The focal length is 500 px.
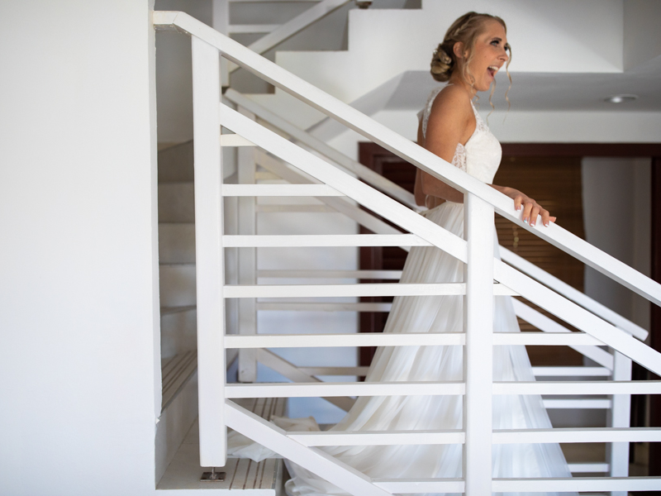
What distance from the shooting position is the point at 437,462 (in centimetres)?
148

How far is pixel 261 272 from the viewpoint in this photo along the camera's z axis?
257 centimetres

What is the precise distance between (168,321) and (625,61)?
2.35 m

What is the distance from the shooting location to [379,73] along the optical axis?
2.35 metres

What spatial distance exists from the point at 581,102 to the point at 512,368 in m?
2.15

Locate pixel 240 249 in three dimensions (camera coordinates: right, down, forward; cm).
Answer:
(-45, 1, 249)

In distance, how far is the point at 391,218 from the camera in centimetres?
123

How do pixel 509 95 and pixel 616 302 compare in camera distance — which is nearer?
pixel 509 95

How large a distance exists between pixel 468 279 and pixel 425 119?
738 millimetres

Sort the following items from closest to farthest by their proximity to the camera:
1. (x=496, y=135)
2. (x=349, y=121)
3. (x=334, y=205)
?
(x=349, y=121)
(x=334, y=205)
(x=496, y=135)

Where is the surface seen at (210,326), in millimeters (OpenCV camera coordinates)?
(-294, 193, 1216)

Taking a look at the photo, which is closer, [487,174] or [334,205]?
[487,174]

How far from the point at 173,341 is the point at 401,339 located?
1.23 meters

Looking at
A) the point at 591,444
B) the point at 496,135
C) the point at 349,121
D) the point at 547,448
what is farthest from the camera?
the point at 591,444

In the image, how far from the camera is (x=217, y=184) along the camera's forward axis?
4.00 feet

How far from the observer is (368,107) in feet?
9.08

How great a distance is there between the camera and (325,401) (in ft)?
10.5

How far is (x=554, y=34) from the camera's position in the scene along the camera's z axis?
2333 millimetres

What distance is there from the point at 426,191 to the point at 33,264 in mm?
1128

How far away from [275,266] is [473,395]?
2159mm

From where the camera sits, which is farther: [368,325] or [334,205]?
[368,325]

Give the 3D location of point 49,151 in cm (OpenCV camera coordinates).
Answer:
(-69, -24, 122)

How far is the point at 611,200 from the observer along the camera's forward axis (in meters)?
4.62
